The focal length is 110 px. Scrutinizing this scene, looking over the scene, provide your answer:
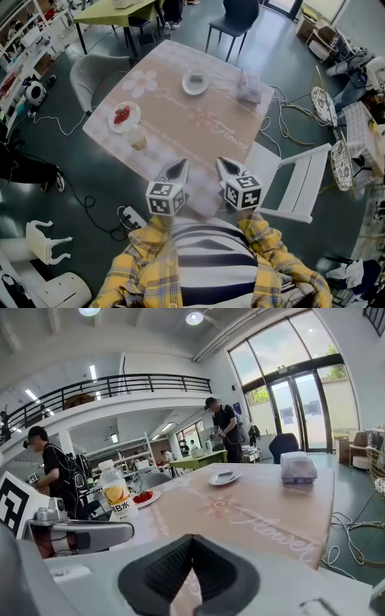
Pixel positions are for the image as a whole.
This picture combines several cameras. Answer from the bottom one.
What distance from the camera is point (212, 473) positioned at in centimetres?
58.9

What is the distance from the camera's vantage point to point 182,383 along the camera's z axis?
386.7cm

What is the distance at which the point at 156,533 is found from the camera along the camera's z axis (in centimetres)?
23.1

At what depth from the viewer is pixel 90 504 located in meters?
1.800

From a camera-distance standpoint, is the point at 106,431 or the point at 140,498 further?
the point at 106,431

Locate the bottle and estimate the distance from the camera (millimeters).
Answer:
(116, 495), 257 millimeters

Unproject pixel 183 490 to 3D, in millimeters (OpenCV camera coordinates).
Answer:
(-36, 116, 463)

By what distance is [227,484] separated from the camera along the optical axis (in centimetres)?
40.4

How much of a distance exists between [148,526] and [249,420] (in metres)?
4.584

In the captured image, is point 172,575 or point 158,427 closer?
point 172,575

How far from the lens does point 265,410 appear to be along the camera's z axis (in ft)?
11.570

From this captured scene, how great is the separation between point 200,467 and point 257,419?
3612mm

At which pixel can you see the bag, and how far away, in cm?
[297, 468], 25.0 cm

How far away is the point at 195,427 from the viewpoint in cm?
557.6

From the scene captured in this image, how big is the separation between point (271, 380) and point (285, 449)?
3.284m

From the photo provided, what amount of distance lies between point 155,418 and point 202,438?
7.021 feet

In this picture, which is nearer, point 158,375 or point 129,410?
point 129,410

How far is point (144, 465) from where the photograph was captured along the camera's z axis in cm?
304.3

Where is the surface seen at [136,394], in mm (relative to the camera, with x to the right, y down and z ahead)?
(-1528, -1881, 2833)
